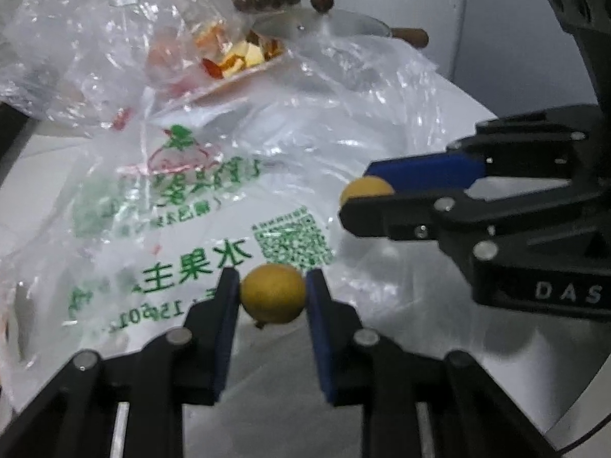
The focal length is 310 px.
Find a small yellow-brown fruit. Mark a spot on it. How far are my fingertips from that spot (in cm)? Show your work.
Where the fingertips would meet: pixel (269, 281), depth ≈ 13.1 cm
Small yellow-brown fruit: pixel (274, 293), depth ≈ 10.6 cm
Ahead = object depth - fingertip depth = 10.6 - 13.1 = -2.5 cm
Right of the fingertips ≈ 0.2 cm
Down from the fingertips ≈ -0.2 cm
Total distance = √(ahead² + right² + down²) = √((-2.5)² + 0.2² + (-0.2)²) = 2.5 cm
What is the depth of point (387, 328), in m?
0.15
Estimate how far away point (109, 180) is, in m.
0.22
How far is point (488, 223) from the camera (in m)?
0.08
